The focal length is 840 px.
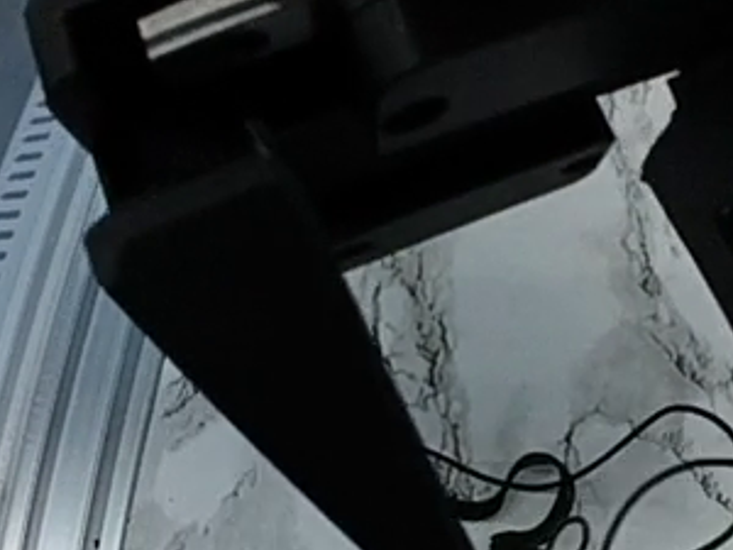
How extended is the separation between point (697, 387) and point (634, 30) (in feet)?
0.640

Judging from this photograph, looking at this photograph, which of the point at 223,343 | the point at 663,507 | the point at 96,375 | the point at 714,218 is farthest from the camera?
the point at 96,375

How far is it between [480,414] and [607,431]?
0.042 meters

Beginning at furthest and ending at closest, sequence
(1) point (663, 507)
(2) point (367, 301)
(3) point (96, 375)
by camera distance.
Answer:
(3) point (96, 375), (2) point (367, 301), (1) point (663, 507)

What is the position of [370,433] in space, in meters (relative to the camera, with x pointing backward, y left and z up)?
(-0.079, 0.000, -0.015)

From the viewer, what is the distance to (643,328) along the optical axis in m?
0.267

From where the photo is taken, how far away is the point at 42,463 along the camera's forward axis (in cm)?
31.1

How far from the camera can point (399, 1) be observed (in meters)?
0.077

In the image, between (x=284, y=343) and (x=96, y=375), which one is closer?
(x=284, y=343)

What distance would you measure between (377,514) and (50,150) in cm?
35.7

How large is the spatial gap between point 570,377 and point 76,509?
0.187m

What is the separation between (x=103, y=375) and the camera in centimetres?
32.0

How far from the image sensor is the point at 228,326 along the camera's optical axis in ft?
0.247

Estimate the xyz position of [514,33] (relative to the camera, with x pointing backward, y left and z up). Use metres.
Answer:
(-0.077, -0.014, 0.023)

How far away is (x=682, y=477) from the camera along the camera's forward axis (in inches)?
9.49

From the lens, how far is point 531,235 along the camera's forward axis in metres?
0.294

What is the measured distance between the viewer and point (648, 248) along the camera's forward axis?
280 millimetres

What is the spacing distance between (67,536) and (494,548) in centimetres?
16.0

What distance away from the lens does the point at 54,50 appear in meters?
0.079

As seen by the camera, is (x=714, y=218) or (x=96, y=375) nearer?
(x=714, y=218)

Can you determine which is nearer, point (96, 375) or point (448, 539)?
point (448, 539)

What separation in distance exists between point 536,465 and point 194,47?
0.204 m

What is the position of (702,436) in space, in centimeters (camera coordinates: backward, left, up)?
(-24.5, -10.5, -4.9)
